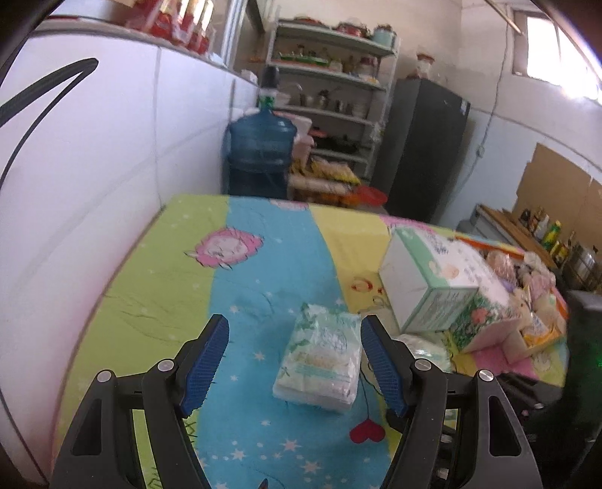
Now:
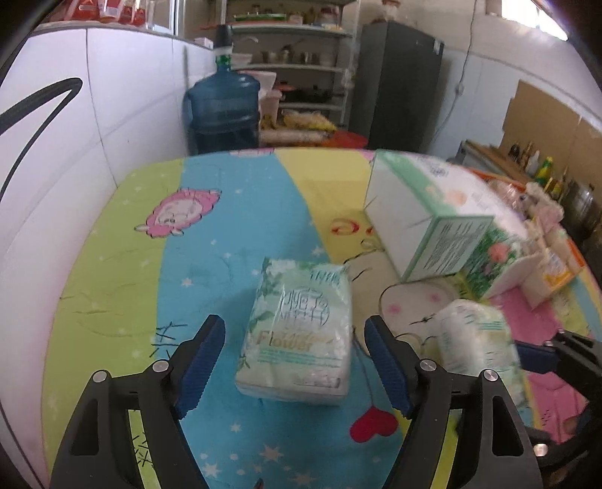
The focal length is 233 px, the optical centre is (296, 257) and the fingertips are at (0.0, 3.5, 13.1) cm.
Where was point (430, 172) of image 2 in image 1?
[434, 250]
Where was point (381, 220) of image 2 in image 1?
[390, 283]
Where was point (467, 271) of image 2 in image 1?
[454, 329]
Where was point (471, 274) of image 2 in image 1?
[456, 332]
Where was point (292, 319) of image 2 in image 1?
[321, 347]
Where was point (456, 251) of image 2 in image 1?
[445, 313]
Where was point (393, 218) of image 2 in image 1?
[400, 282]
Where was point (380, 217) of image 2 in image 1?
[390, 280]
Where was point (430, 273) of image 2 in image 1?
[423, 328]
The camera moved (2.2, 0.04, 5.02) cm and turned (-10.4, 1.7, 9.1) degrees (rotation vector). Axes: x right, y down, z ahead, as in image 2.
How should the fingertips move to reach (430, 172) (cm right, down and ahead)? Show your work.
In image 1: (434, 250)
Lens distortion: too large to triangulate
Estimated depth ~ 14.5 cm
Right of the camera ~ 10.0 cm
Down from the camera ~ -6.3 cm
Offset = (right, down, depth) - fingertips = (10.0, -6.3, 14.5) - (0.0, 3.5, 13.1) = (10.0, -9.8, 1.4) cm
Between the fingers? no
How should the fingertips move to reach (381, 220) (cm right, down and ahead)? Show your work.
In image 1: (390, 283)
Lens distortion: small
Corrected for the turn = (390, 283) rotated by (10.4, -1.7, -9.1) degrees = (382, 226)
Disparity in y = 226 - 220 = 6 px, too small to triangulate
Estimated depth ~ 18.2 cm
Right of the camera ~ 7.0 cm
Down from the camera ~ -3.0 cm
Offset = (right, down, depth) - fingertips = (7.0, -3.0, 18.2) - (0.0, 3.5, 13.1) = (7.0, -6.5, 5.1) cm
Between the fingers? no
